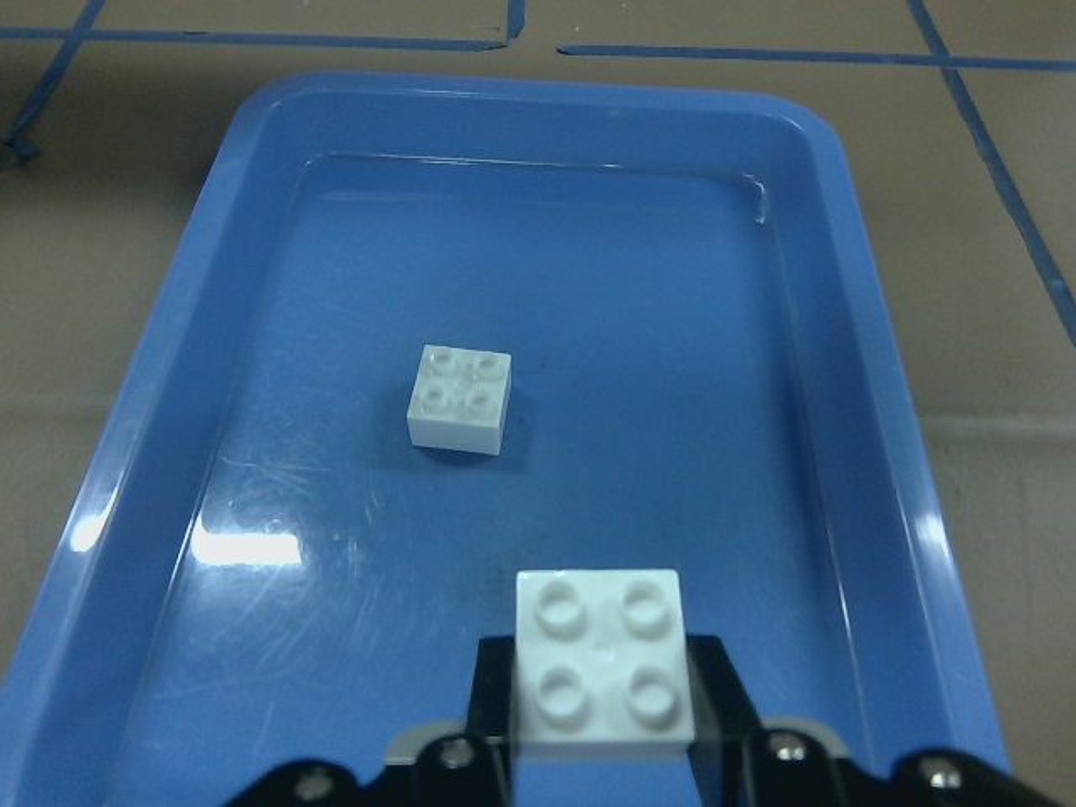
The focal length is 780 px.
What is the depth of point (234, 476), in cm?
27.5
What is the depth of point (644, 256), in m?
0.341
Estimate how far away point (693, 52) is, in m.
0.434
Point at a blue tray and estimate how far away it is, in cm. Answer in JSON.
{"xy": [278, 580], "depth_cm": 25.4}
